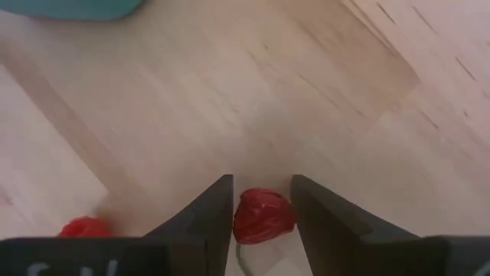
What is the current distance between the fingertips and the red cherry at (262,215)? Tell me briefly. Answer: The red cherry at (262,215) is located 17mm from the end effector's fingertips.
